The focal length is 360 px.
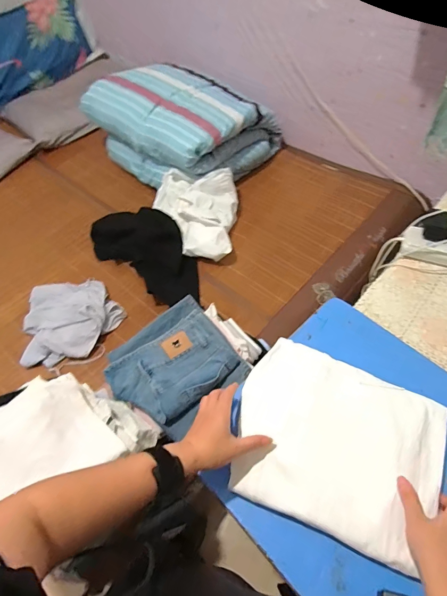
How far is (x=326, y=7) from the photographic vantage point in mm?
1137

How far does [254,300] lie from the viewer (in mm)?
1134

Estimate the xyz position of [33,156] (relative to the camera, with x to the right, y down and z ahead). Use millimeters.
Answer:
(-858, -639, 1617)

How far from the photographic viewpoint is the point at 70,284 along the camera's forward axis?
1190mm

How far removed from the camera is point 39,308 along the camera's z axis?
113.0 centimetres

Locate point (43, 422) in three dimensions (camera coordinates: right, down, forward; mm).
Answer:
(-311, 215, 617)

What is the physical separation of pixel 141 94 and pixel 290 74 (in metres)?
0.559

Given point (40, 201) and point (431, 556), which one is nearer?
point (431, 556)

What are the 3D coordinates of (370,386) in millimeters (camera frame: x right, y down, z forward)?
(225, 135, 548)

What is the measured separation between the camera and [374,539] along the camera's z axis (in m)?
0.450

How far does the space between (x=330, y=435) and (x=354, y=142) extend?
47.70 inches

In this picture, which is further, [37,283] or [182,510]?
[37,283]

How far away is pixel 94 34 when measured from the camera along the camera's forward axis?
196.9 centimetres

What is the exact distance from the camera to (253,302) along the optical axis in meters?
1.127

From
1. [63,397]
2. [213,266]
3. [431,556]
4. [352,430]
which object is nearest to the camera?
[431,556]

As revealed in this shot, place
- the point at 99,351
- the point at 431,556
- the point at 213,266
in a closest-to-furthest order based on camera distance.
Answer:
1. the point at 431,556
2. the point at 99,351
3. the point at 213,266

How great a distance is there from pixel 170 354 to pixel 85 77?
69.22 inches

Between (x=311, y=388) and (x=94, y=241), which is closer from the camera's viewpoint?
(x=311, y=388)

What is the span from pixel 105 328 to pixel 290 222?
73.2cm

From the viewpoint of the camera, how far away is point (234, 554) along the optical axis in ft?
3.587

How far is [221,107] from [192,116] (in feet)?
0.374

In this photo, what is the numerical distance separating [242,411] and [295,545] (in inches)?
7.29

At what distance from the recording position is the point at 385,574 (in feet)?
1.452
